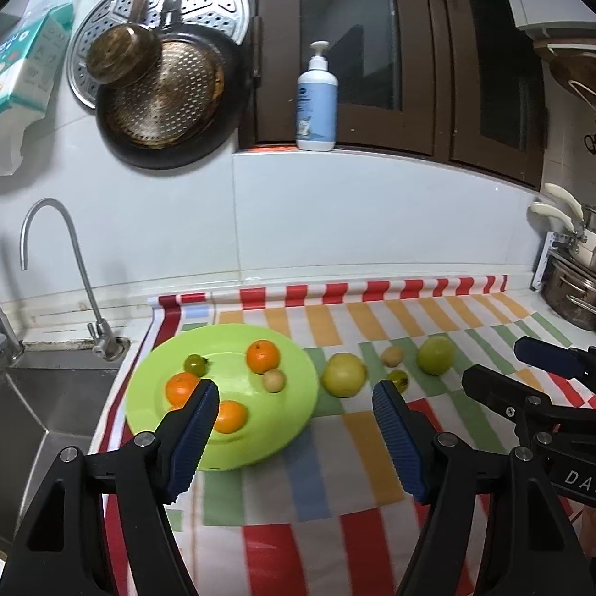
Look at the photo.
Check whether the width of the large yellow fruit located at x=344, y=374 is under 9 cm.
yes
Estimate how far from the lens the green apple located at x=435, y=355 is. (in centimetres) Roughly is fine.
32 cm
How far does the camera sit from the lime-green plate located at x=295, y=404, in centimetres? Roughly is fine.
28 cm
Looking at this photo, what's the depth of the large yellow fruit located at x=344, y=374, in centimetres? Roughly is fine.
29 cm
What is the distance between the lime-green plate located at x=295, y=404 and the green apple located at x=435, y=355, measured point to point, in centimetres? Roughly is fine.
18 cm
